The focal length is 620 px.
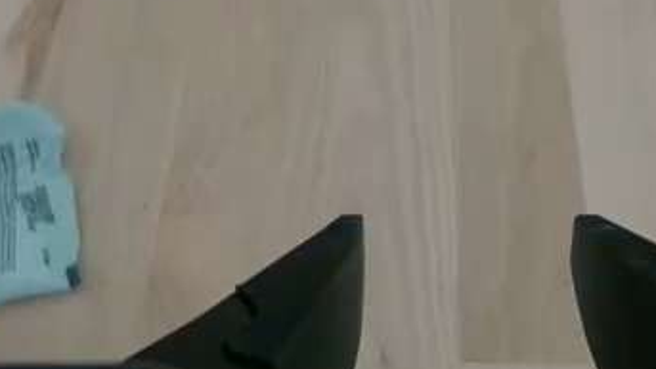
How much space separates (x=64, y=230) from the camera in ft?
0.63

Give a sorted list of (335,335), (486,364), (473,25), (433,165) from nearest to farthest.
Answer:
(335,335) < (486,364) < (433,165) < (473,25)

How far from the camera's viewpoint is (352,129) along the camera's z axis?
0.21 meters

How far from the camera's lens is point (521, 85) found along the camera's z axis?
8.86 inches

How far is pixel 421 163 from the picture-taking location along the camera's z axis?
21.0 cm

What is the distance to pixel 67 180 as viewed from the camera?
19.7cm

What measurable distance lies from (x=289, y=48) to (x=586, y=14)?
12.5 cm

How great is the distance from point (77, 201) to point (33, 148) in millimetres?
22

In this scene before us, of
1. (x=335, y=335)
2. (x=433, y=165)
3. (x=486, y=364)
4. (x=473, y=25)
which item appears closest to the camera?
(x=335, y=335)

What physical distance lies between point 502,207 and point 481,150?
2.2 cm

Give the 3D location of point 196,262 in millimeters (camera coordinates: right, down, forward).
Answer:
(-38, 23, 191)

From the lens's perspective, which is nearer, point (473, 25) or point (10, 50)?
point (10, 50)

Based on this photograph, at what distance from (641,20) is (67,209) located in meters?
0.23

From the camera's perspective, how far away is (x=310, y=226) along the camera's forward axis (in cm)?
19.8

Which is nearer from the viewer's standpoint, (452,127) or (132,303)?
(132,303)

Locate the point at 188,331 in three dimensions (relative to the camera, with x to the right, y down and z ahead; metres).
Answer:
(-0.014, 0.015, 0.069)

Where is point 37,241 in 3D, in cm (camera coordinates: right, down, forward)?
(-8.2, 1.6, 18.9)

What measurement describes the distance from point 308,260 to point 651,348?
4.6 cm

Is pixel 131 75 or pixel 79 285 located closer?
pixel 79 285

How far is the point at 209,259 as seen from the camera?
19.2cm

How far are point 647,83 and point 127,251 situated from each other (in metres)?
0.20

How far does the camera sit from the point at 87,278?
187 millimetres

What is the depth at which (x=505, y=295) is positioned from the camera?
0.19 m
